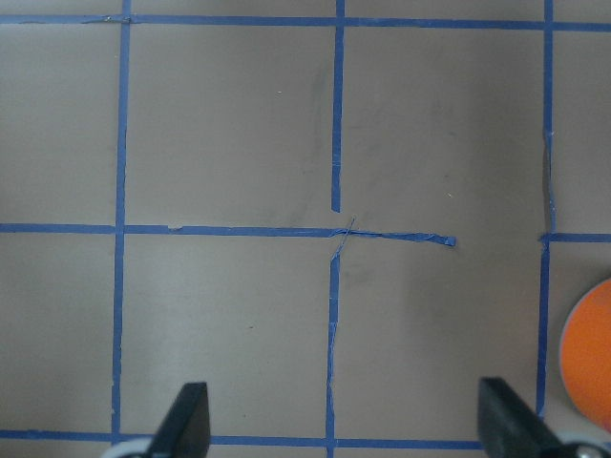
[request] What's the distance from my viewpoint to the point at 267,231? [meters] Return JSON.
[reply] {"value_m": 0.500}
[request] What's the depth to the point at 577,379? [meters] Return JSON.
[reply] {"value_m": 0.481}
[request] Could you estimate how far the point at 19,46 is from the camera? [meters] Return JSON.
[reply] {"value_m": 0.496}
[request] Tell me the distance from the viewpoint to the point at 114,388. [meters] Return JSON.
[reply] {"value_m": 0.503}
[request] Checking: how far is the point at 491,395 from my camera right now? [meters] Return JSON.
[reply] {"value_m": 0.135}
